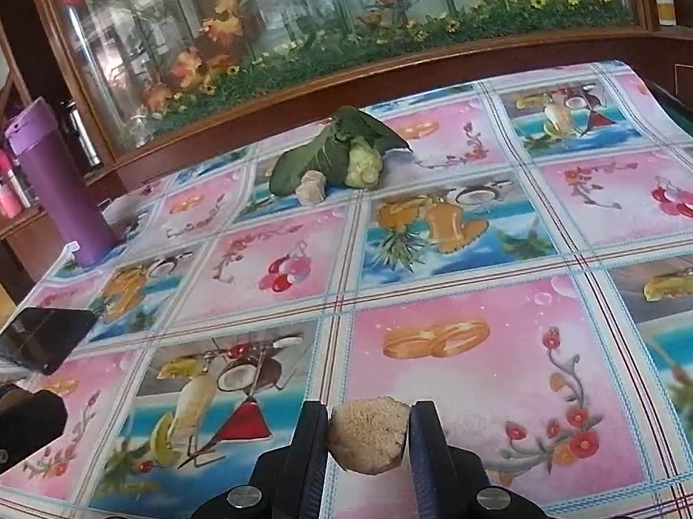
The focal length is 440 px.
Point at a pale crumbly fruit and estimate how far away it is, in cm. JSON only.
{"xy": [368, 431], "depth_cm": 11.9}
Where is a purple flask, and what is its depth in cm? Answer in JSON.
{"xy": [34, 138], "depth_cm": 38.2}
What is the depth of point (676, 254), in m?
0.210
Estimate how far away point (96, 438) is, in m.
0.230
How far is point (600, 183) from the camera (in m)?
0.293
